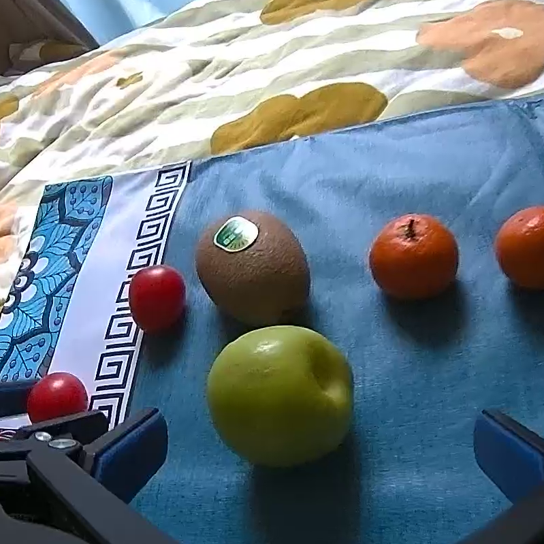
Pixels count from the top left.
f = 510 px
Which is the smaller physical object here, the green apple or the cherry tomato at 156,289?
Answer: the cherry tomato
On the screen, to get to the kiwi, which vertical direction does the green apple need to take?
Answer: up
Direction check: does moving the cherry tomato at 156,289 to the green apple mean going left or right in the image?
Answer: right
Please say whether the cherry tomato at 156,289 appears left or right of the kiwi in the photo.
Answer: left
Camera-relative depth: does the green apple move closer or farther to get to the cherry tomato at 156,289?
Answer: farther
